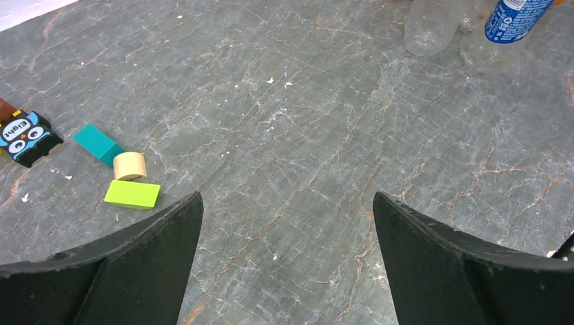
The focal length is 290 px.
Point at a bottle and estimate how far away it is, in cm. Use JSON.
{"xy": [435, 15], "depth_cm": 35.5}
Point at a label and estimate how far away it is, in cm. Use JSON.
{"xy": [517, 13], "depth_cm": 30.0}
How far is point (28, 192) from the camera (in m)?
0.325
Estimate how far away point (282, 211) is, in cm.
30.7
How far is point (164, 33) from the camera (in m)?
0.440
